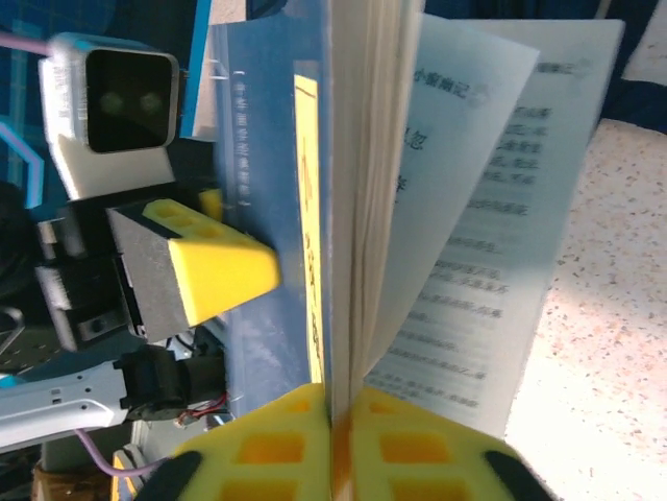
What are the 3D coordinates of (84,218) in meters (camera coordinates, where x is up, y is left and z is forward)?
(0.015, 0.104, 0.169)

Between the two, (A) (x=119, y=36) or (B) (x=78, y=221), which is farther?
(A) (x=119, y=36)

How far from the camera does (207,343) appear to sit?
624 mm

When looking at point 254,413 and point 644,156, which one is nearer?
point 254,413

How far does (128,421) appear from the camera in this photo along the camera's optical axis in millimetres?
473

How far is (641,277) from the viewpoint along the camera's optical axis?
0.775 feet

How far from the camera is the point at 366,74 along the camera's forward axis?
0.064 metres

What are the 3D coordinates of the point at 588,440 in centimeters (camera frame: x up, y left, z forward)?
(-11.8, -16.0, 25.5)

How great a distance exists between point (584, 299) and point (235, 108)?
0.783ft

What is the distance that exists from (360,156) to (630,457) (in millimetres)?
277

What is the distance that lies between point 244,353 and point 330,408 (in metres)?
0.122

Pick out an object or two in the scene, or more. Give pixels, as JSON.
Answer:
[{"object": "loose page", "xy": [490, 230]}]

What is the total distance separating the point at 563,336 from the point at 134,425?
2.455 ft

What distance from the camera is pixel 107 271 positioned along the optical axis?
0.181m

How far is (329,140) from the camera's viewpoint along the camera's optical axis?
0.209ft

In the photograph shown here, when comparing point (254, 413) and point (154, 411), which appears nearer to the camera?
point (254, 413)

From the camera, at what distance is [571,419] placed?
0.262 meters

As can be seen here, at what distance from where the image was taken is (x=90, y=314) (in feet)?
0.600
